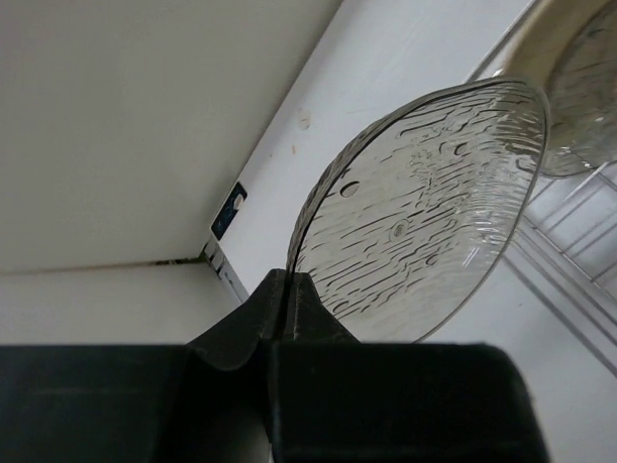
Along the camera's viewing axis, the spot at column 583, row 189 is 34.3 centimetres out.
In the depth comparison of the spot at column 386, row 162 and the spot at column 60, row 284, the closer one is the spot at column 386, row 162.
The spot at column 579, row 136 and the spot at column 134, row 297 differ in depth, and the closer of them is the spot at column 579, row 136.
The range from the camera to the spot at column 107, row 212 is 54.6 centimetres.
